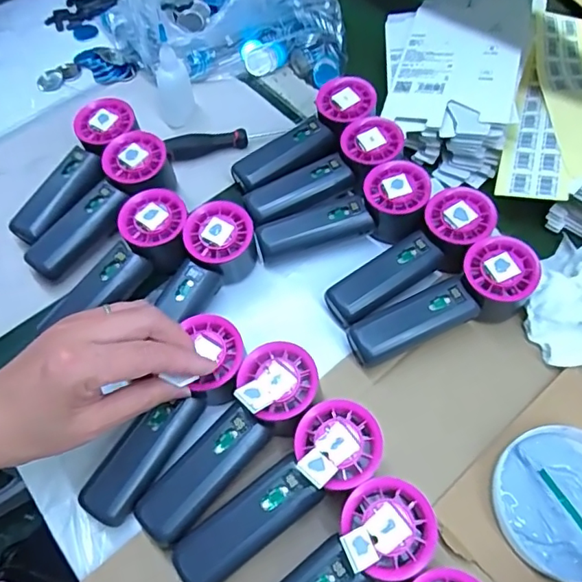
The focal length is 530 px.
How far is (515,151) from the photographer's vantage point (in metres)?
0.51

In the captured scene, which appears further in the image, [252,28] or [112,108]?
[252,28]

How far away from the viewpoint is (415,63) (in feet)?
1.85

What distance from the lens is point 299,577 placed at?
32.5 centimetres

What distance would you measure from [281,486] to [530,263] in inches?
10.01

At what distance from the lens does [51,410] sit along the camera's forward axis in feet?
0.98

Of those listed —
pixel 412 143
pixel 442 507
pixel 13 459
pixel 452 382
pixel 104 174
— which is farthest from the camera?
pixel 412 143

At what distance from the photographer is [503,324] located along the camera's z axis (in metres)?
0.45

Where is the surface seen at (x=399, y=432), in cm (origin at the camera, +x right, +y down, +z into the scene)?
(8.3, 10.9, 40.5)

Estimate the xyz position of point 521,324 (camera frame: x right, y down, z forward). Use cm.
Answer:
(19.3, 2.8, 44.1)

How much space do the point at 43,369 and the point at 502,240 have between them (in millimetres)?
342

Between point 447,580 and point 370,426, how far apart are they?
3.85 inches

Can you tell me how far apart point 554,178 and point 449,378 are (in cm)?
21.2

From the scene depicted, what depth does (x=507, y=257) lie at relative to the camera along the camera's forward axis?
1.360ft

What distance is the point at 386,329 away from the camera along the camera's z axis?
0.41 meters

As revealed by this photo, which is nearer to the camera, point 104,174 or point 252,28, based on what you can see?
point 104,174

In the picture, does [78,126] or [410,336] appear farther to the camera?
[78,126]

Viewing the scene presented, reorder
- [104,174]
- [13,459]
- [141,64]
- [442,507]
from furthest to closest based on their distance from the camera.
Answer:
1. [141,64]
2. [104,174]
3. [442,507]
4. [13,459]

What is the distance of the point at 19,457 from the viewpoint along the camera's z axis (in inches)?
12.24

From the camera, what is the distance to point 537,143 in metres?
0.51

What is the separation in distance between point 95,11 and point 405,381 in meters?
0.59

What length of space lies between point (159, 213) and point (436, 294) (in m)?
0.24

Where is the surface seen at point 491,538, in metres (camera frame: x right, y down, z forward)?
(0.140, 0.173, 0.369)
